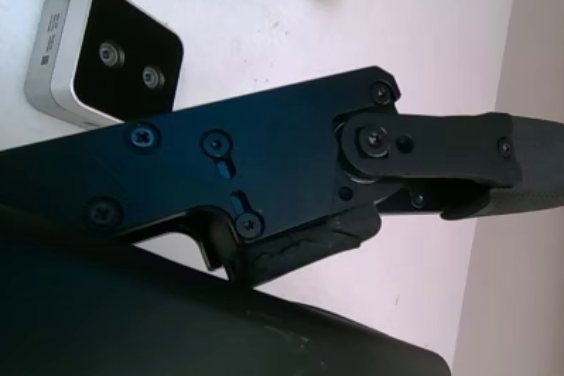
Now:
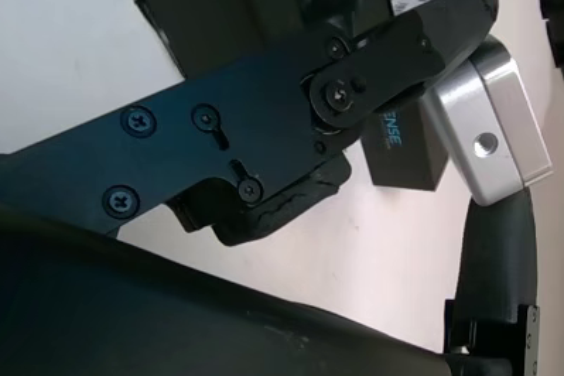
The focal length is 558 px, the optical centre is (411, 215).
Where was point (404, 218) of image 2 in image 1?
[349, 29]
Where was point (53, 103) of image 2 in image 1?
out of view
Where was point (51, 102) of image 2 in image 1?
out of view
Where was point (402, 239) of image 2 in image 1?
[350, 53]
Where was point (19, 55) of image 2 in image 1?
out of view
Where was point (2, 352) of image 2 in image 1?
on the gripper
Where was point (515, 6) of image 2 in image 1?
out of view
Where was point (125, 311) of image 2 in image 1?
on the gripper
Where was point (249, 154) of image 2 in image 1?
on the gripper
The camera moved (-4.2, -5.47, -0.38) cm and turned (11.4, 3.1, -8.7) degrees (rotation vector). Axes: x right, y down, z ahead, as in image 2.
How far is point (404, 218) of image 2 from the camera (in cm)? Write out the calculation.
In image 1: (349, 29)
Lens distortion: small
With the camera's turn undone = (349, 29) rotated by (-11.4, -3.1, 8.7) degrees = (341, 136)
Disparity in y = 136 − 218 = -82 px
Pixels from centre = 136 − 215 = -79 px
Depth = (focal length × move down − pixels from centre × move ahead) / disparity = (558 × (-5.47) − (-79) × (-0.38)) / (-82) = (-3052.26 − 30.02) / (-82) = -3082.28 / (-82) = 37.6 cm
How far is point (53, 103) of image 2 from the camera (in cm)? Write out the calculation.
In image 1: out of view, so can't triangulate
Depth ≈ 14.0 cm
